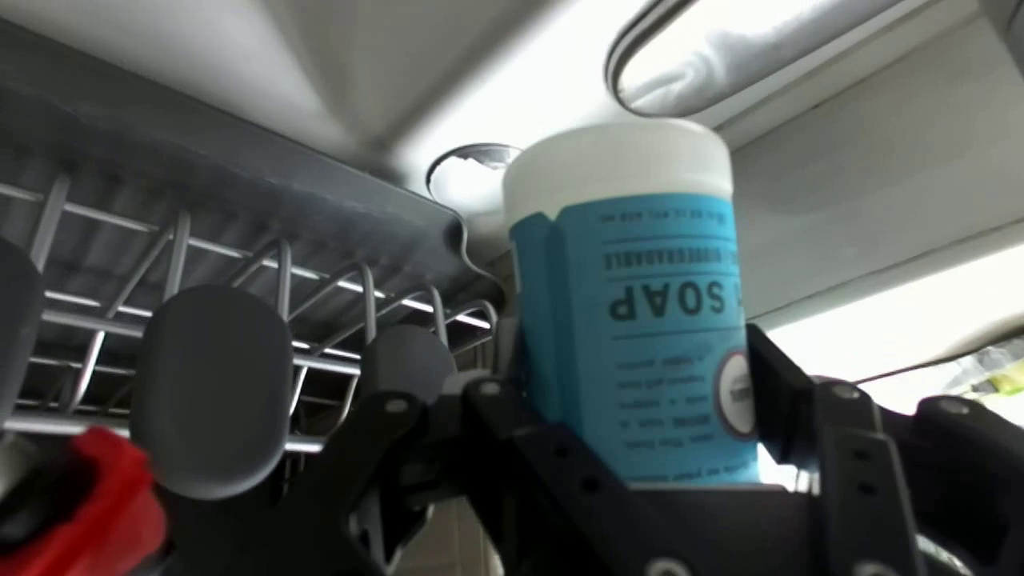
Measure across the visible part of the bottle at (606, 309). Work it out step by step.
Real span ≈ 5.4 cm
Opposite edges: (520, 318), (741, 296)
Span in pixels = sqrt((741 - 520)^2 + (318 - 296)^2) = 222 px
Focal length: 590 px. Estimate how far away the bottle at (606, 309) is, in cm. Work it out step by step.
Depth = focal length * real span / span in pixels = 590 * 5.4 / 222 = 14.4 cm
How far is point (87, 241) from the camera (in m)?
0.237
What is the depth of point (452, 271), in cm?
28.5
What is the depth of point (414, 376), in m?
0.201
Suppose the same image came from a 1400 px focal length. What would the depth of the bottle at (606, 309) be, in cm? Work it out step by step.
Depth = focal length * real span / span in pixels = 1400 * 5.4 / 222 = 34.1 cm
